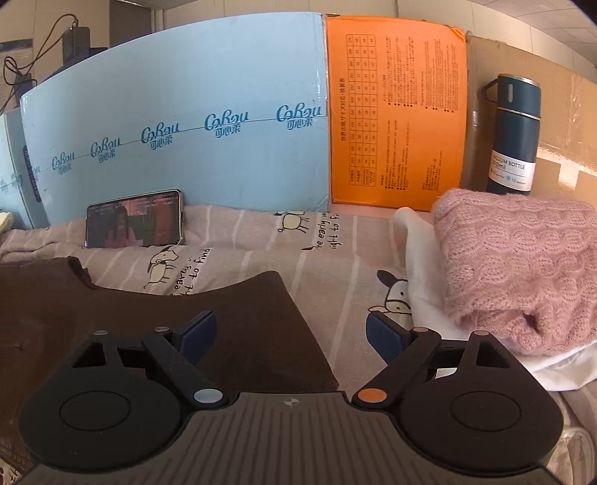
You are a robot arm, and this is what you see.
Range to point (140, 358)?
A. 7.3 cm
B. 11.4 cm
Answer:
A
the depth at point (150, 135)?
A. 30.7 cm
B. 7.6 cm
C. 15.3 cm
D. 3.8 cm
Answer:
A
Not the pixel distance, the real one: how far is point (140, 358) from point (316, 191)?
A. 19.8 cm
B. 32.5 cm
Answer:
B
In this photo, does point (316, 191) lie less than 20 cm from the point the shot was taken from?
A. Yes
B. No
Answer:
B
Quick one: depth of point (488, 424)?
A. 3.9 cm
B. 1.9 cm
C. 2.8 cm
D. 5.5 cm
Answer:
A
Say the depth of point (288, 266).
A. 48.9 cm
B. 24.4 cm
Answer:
B
